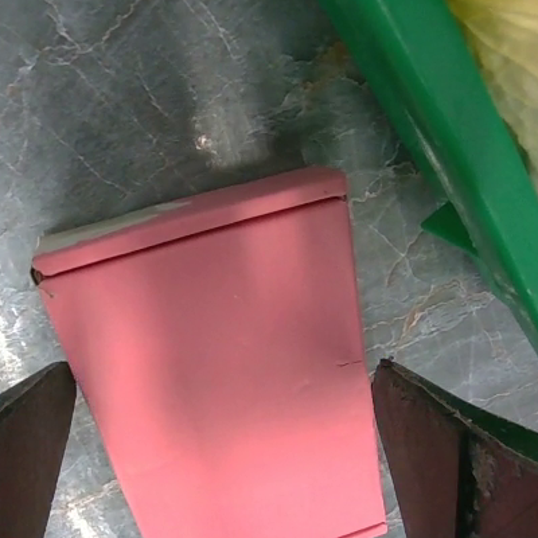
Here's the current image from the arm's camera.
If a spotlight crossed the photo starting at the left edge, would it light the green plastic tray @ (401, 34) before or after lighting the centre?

after

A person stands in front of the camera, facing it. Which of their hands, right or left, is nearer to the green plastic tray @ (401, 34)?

left

